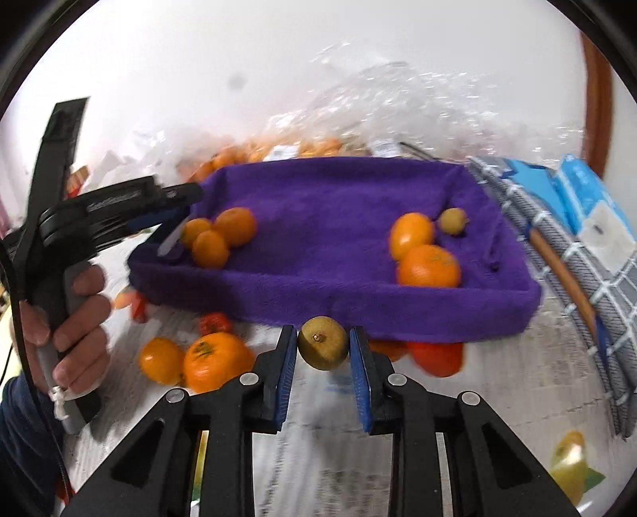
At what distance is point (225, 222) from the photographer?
206mm

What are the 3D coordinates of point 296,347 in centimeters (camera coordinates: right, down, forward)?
(-1.2, 3.4, 10.3)

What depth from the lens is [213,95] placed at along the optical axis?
14.77 inches

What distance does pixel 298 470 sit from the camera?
9.3 centimetres

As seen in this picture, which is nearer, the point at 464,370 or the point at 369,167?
the point at 464,370

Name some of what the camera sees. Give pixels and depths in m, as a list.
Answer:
- small brownish-green fruit (324, 343): 0.103 m

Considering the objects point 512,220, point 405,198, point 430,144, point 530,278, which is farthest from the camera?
point 430,144

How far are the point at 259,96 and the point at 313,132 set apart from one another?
0.491 ft

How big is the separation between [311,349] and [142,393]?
13.8 cm

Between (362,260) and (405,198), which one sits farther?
(405,198)

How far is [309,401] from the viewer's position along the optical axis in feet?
0.40

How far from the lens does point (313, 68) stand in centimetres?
32.4

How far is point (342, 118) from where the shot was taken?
0.35 meters

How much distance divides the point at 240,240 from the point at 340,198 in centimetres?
11.9

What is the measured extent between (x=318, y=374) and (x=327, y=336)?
0.141 feet

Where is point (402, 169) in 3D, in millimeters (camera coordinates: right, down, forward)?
(94, -120, 263)

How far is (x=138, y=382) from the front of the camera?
0.13 metres

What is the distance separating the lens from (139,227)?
0.454 feet
